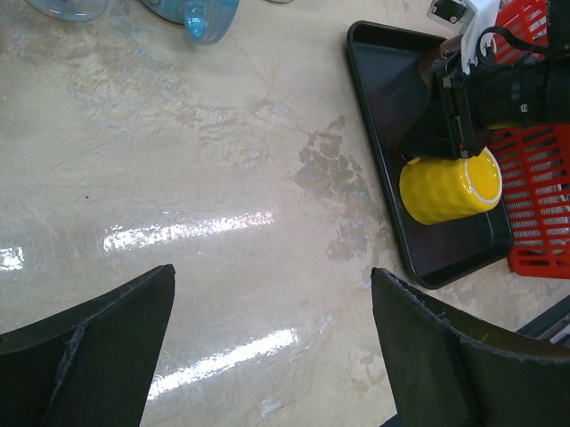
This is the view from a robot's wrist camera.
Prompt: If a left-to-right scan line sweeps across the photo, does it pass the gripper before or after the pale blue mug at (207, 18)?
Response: After.

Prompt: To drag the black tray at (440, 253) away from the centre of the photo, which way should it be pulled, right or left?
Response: Right.

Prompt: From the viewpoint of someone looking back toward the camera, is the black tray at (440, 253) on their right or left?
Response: Left.

